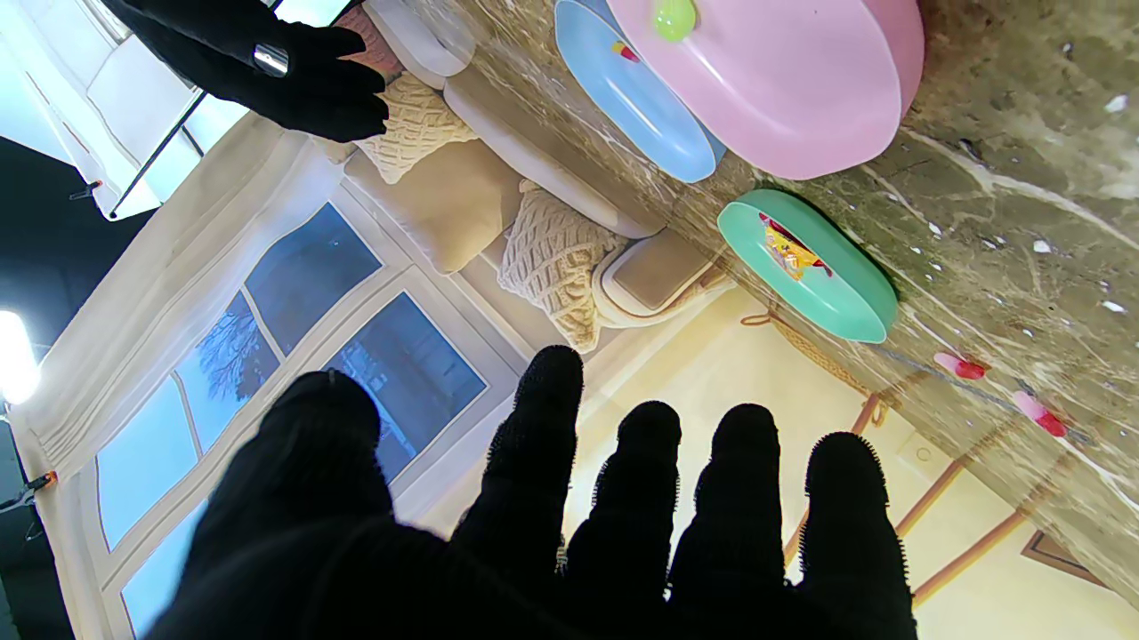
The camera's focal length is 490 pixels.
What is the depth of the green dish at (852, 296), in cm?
29.6
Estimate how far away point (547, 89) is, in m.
0.499
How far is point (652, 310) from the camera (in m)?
0.604
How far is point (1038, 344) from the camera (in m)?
0.221
